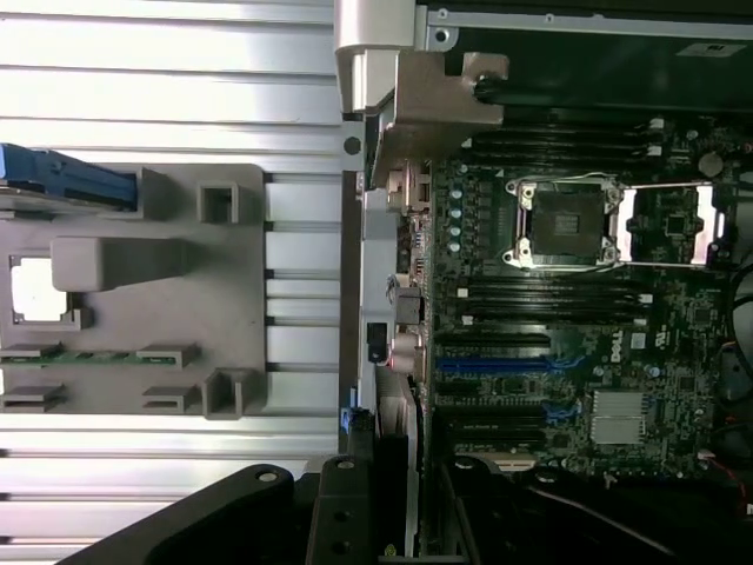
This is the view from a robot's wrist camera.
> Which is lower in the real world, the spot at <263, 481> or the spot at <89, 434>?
the spot at <89, 434>
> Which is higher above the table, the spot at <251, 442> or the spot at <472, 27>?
the spot at <472, 27>
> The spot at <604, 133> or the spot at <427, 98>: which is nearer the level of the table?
the spot at <604, 133>
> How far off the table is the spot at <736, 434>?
roughly 1.8 cm
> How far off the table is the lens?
roughly 38.8 cm
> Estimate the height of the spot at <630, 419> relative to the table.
roughly 2.0 cm
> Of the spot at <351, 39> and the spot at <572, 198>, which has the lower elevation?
the spot at <572, 198>
